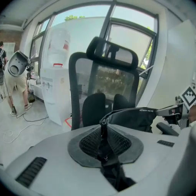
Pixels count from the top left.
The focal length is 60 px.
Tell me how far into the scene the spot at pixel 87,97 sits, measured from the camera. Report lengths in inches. around 12.0 inches
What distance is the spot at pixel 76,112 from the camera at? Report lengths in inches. around 11.4 inches
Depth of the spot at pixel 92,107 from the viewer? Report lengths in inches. around 12.3 inches
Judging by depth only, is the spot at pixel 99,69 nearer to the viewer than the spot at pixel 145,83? yep
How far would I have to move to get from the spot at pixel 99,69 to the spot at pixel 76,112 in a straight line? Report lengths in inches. around 10.5 inches
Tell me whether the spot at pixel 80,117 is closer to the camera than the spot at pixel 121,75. yep
